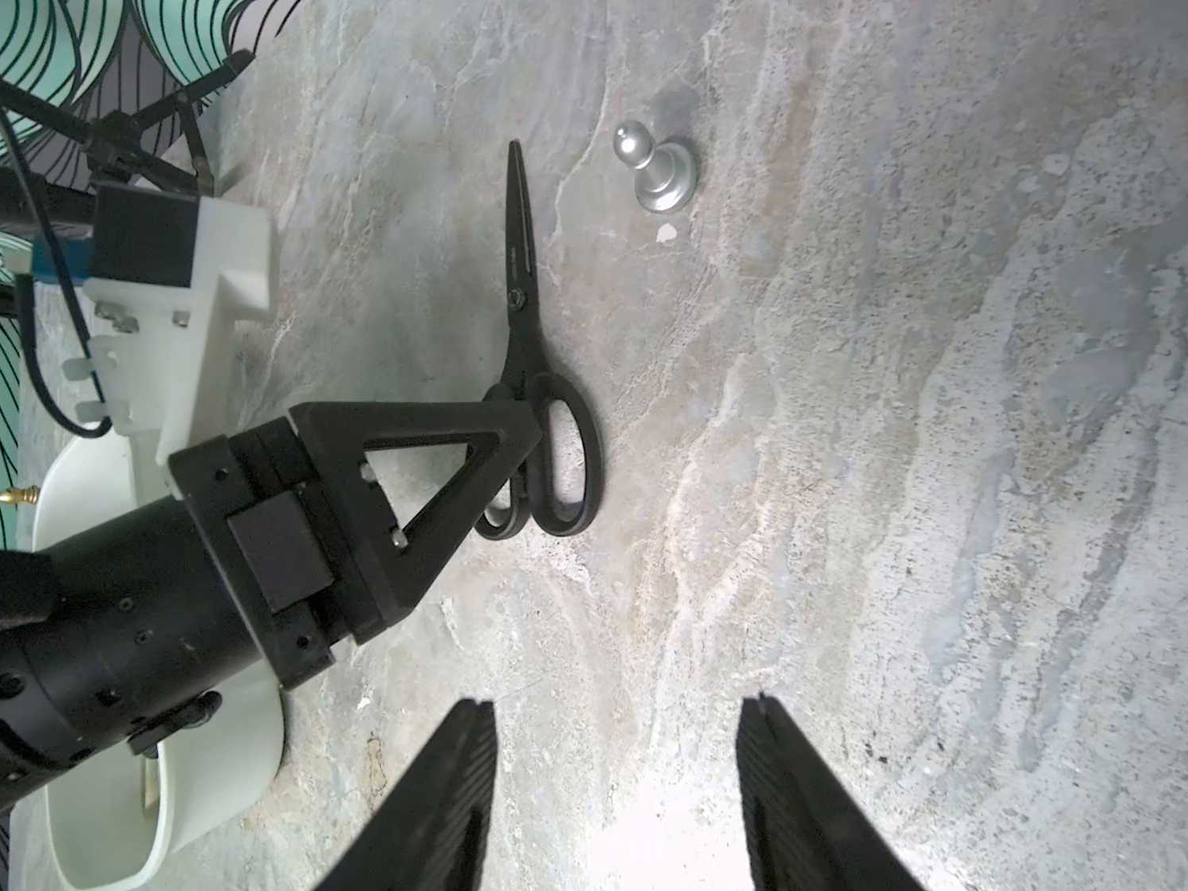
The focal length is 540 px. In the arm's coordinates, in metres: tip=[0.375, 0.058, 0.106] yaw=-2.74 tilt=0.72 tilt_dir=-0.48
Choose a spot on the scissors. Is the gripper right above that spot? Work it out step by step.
Scissors: at (525, 382)
Spot straight below the gripper: (758, 595)
Offset right in the image ~ -0.098 m
Offset up in the image ~ 0.076 m
Image right, in the arm's axes = (cos(yaw), sin(yaw)) = (cos(-2.74), sin(-2.74)) = (-0.920, -0.391)
Image up, in the arm's axes = (-sin(yaw), cos(yaw)) = (0.391, -0.920)
Move = offset right * image right + offset up * image up = -0.098 * (-0.920, -0.391) + 0.076 * (0.391, -0.920) = (0.120, -0.032) m
Goal = tip + move = (0.375, 0.058) + (0.120, -0.032) = (0.495, 0.026) m
Distance to move = sqrt(0.120**2 + (-0.032)**2) = 0.124 m
Lined up (within 0.02 m)? 0.124 >= 0.02, so no
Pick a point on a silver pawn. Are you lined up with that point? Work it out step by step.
Silver pawn: at (664, 166)
Spot straight below the gripper: (758, 595)
Offset right in the image ~ -0.029 m
Offset up in the image ~ 0.146 m
Image right, in the arm's axes = (cos(yaw), sin(yaw)) = (cos(-2.74), sin(-2.74)) = (-0.920, -0.391)
Image up, in the arm's axes = (-sin(yaw), cos(yaw)) = (0.391, -0.920)
Move = offset right * image right + offset up * image up = -0.029 * (-0.920, -0.391) + 0.146 * (0.391, -0.920) = (0.084, -0.123) m
Goal = tip + move = (0.375, 0.058) + (0.084, -0.123) = (0.459, -0.065) m
Distance to move = sqrt(0.084**2 + (-0.123)**2) = 0.149 m
Lined up (within 0.02 m)? 0.149 >= 0.02, so no
